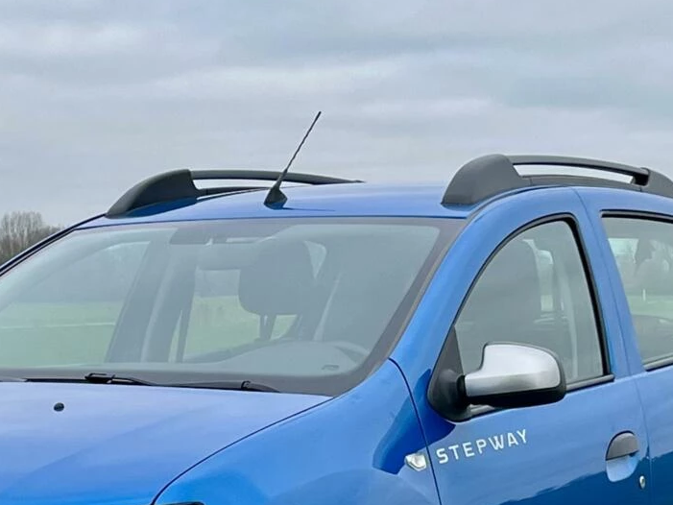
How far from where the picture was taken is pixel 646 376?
5.38m

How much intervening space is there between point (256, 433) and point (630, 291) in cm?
199

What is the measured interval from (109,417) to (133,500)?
1.61 feet

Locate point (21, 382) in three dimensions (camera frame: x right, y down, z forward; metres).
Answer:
(-0.82, 0.34, 4.60)

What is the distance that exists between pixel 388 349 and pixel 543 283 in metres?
0.88

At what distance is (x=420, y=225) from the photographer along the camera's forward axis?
4996mm

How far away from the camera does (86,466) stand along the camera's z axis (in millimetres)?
3702

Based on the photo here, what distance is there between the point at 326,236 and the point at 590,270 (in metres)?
0.86

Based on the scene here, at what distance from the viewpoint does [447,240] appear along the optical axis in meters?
4.86

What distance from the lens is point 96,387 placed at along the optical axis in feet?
14.6

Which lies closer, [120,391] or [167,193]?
[120,391]

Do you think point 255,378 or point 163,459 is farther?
point 255,378

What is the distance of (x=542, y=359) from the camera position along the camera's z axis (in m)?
4.44

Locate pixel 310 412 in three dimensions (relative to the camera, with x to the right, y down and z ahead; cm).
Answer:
(-6, 37, 409)

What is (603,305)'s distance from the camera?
5360mm

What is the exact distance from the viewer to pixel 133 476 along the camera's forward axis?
366 cm

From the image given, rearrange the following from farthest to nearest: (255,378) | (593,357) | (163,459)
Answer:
(593,357), (255,378), (163,459)

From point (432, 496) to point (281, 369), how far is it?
509 millimetres

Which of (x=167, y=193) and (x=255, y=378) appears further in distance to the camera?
(x=167, y=193)

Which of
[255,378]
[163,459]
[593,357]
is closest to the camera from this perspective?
[163,459]

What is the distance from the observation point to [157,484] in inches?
143

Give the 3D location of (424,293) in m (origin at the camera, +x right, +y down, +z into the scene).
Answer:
(0.23, 0.11, 4.66)

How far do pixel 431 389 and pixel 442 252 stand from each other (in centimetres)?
52
